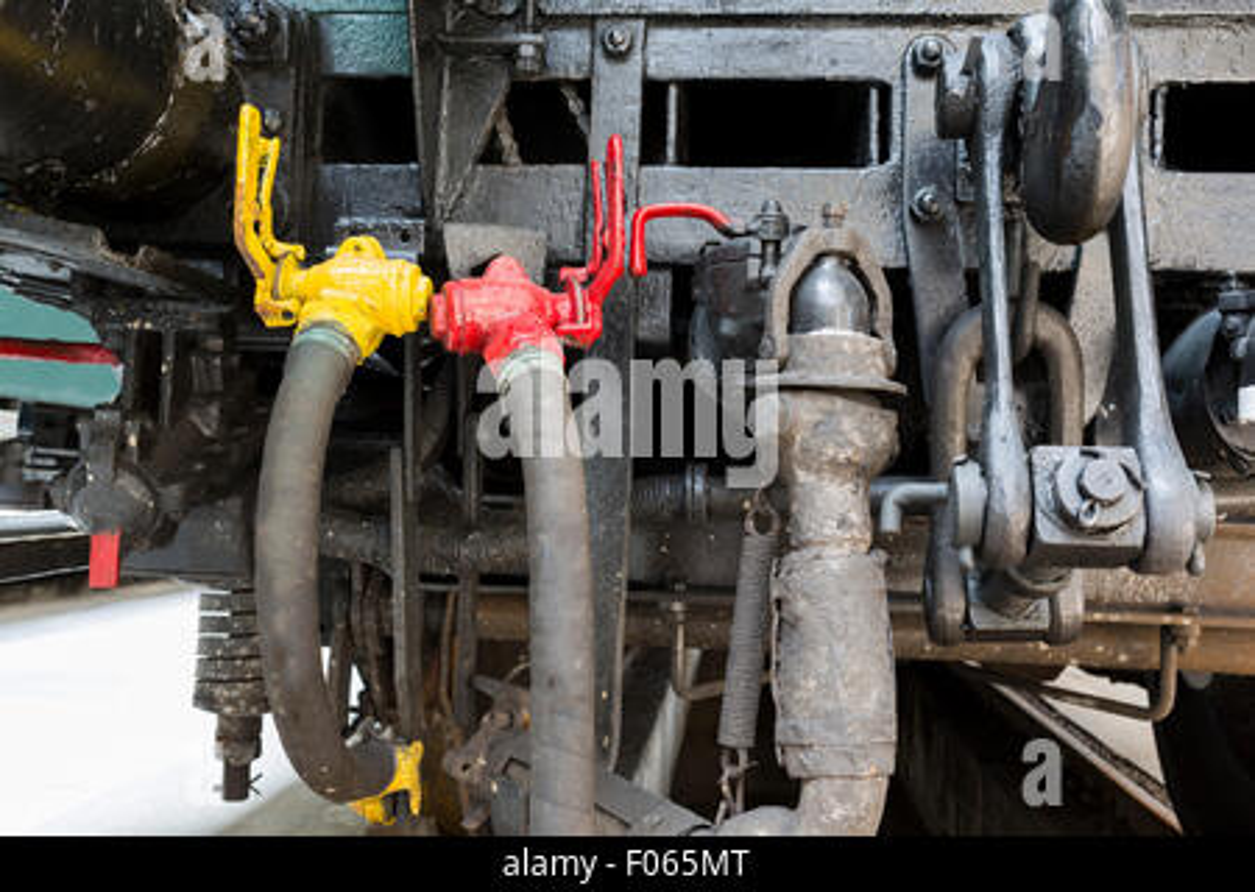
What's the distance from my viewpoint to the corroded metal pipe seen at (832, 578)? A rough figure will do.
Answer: The depth is 997mm.
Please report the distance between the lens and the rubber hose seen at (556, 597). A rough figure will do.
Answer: 954mm.
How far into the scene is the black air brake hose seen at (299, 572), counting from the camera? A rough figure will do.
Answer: Roughly 935mm.
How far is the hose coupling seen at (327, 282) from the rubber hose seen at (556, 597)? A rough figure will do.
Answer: Close to 334mm.
